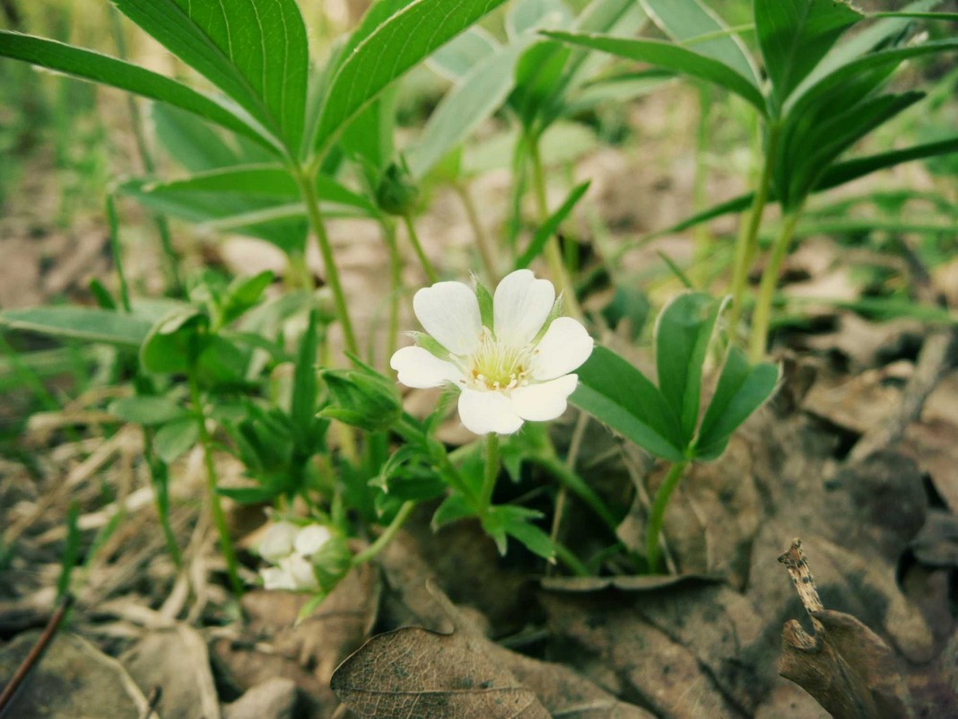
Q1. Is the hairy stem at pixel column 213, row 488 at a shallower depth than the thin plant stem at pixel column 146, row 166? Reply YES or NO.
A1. YES

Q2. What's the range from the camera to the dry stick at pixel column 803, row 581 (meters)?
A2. 0.103 m

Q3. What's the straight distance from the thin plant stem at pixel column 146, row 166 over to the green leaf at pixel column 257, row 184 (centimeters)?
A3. 2.8 cm

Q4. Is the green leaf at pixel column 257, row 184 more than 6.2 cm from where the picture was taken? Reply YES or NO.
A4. YES

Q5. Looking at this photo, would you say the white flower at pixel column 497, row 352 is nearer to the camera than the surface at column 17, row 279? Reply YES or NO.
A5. YES

